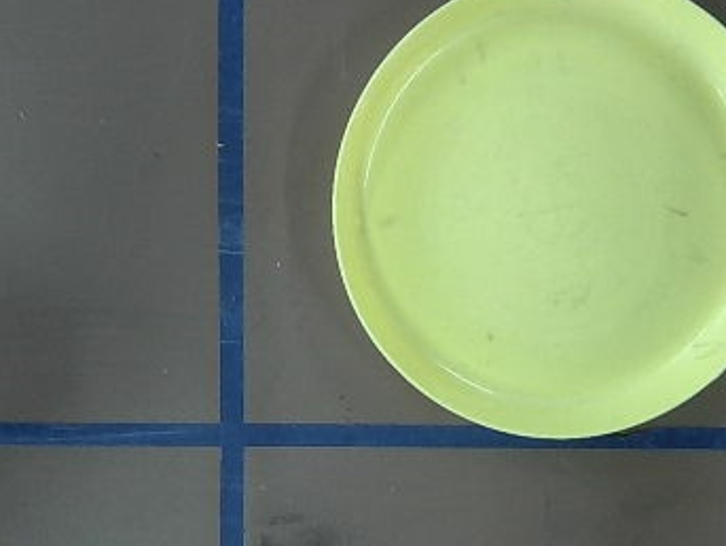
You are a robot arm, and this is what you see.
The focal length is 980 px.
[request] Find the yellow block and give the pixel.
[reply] I'd need a view that shows the yellow block, and this one doesn't.
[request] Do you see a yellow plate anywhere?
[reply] Yep
